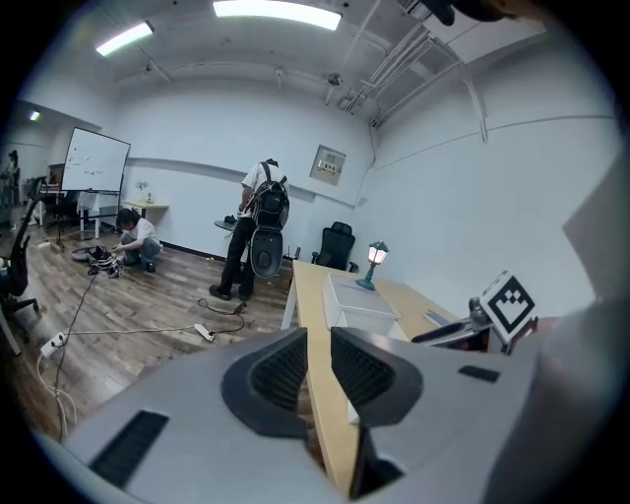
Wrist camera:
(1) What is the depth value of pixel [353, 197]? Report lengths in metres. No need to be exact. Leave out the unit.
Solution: 2.27
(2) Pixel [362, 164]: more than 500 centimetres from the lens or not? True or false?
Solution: False.
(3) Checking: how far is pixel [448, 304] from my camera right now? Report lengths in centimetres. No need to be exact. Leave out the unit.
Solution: 80
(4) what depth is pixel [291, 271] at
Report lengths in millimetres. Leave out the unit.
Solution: 2178
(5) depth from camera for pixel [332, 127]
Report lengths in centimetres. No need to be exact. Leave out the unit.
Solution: 195
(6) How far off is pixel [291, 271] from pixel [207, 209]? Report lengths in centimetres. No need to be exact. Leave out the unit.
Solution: 169
